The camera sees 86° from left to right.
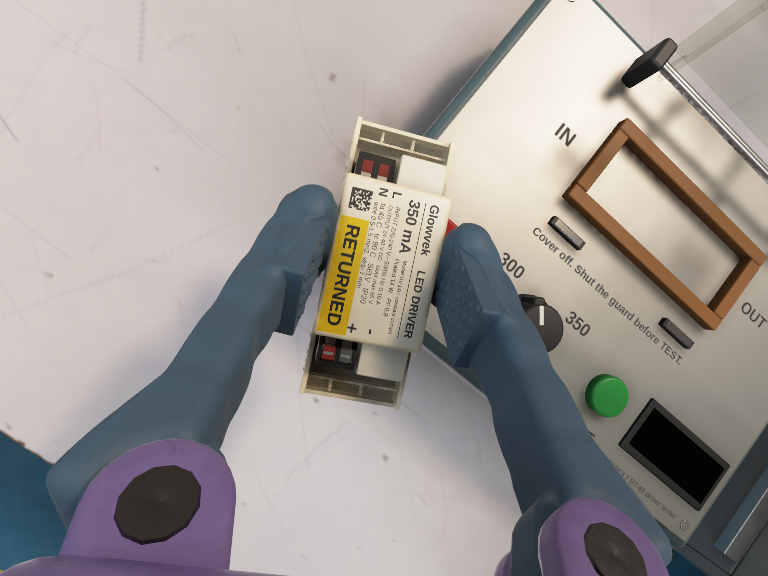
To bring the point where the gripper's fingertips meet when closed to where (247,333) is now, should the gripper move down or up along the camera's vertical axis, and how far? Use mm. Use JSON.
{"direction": "down", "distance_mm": 22}

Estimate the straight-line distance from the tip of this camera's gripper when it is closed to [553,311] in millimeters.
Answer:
102

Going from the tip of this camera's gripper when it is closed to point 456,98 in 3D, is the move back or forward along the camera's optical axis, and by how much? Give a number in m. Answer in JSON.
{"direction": "forward", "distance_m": 0.073}

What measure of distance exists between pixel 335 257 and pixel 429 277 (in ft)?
0.099

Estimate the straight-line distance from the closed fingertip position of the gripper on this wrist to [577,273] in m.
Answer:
0.129

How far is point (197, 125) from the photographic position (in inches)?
9.89

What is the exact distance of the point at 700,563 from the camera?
2.807ft

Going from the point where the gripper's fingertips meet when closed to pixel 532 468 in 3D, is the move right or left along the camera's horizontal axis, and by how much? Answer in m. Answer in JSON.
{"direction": "right", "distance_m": 0.029}

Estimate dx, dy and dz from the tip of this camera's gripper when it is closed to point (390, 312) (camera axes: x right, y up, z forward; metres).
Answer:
(0.002, -0.021, -0.006)

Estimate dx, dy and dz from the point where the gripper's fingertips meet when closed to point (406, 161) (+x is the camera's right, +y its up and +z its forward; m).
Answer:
(0.007, 0.027, -0.003)

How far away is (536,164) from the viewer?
21.1 cm

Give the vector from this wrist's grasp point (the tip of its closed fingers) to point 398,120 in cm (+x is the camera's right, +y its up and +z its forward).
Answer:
(0.9, 9.6, 13.5)

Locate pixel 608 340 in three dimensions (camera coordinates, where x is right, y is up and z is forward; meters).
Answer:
(0.119, -0.028, 0.220)

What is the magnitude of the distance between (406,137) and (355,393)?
92 mm

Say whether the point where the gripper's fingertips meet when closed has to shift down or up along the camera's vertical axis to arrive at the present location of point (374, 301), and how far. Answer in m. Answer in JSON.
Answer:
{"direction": "down", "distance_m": 0.018}

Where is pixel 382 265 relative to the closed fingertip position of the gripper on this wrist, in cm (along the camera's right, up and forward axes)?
(-0.1, -0.7, -0.7)

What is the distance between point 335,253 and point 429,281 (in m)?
0.031

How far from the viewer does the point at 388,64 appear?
26.8cm

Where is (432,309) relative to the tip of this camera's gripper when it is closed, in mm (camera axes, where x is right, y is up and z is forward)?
(24, -24, 69)

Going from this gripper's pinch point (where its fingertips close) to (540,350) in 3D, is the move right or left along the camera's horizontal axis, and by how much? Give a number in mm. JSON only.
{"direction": "right", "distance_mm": 37}
